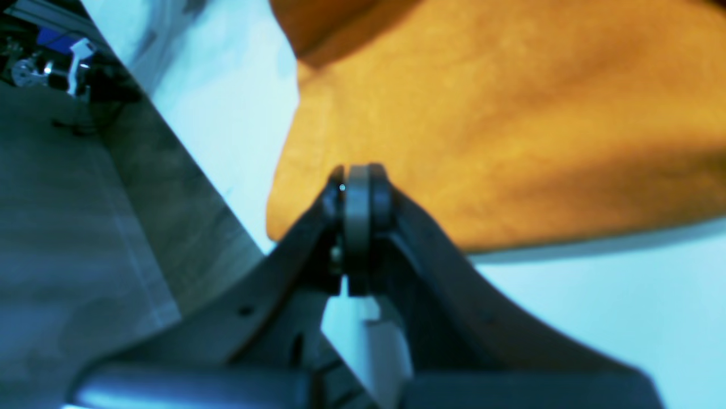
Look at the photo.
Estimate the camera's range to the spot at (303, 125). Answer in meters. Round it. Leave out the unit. 0.15
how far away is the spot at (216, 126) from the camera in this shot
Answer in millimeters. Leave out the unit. 182
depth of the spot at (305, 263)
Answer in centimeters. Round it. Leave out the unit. 7
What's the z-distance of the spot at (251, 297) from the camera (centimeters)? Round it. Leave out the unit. 6
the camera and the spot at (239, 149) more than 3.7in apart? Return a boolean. True
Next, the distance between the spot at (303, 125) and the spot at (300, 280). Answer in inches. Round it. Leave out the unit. 4
